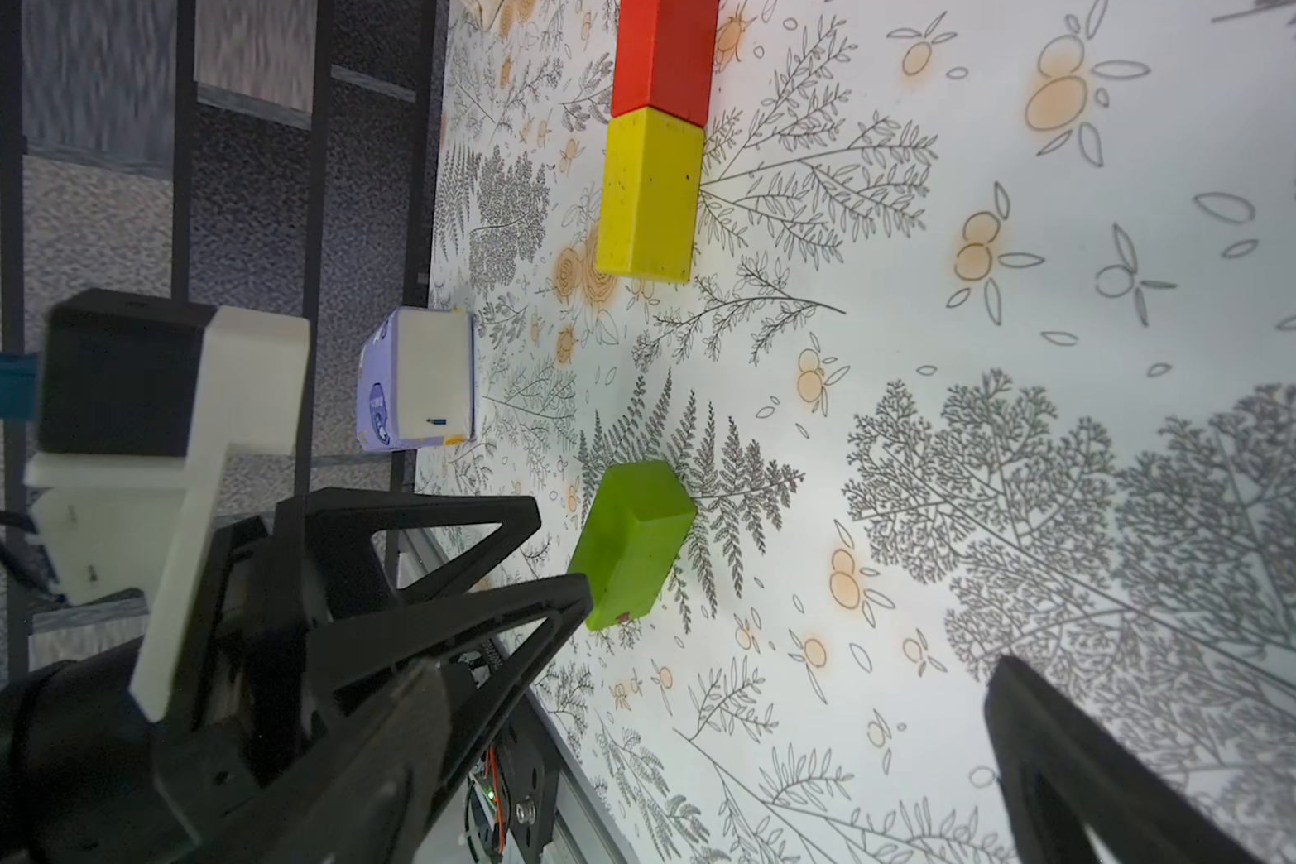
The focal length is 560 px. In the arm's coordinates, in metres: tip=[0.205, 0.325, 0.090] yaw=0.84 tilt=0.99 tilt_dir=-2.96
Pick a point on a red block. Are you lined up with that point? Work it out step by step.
Red block: pixel (669, 26)
Where the gripper would land if lowered straight down: (947, 595)
Offset right in the image ≈ -0.089 m
Offset up in the image ≈ 0.181 m
Image right, in the arm's axes = (cos(yaw), sin(yaw)) = (cos(0.84), sin(0.84)) = (0.667, 0.745)
Image up, in the arm's axes = (-sin(yaw), cos(yaw)) = (-0.745, 0.667)
Move = offset right × image right + offset up × image up = -0.089 × (0.667, 0.745) + 0.181 × (-0.745, 0.667) = (-0.194, 0.054) m
Target = tip + move = (0.205, 0.325) + (-0.194, 0.054) = (0.011, 0.379) m
Length of the move = √((-0.194)² + 0.054²) = 0.201 m
Lined up (within 0.02 m)? 0.201 ≥ 0.02, so no
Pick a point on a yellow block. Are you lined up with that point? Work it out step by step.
Yellow block: pixel (648, 195)
Where the gripper would land if lowered straight down: (947, 595)
Offset right in the image ≈ -0.102 m
Offset up in the image ≈ 0.122 m
Image right, in the arm's axes = (cos(yaw), sin(yaw)) = (cos(0.84), sin(0.84)) = (0.667, 0.745)
Image up, in the arm's axes = (-sin(yaw), cos(yaw)) = (-0.745, 0.667)
Move = offset right × image right + offset up × image up = -0.102 × (0.667, 0.745) + 0.122 × (-0.745, 0.667) = (-0.159, 0.005) m
Target = tip + move = (0.205, 0.325) + (-0.159, 0.005) = (0.046, 0.330) m
Length of the move = √((-0.159)² + 0.005²) = 0.159 m
Lined up (within 0.02 m)? 0.159 ≥ 0.02, so no
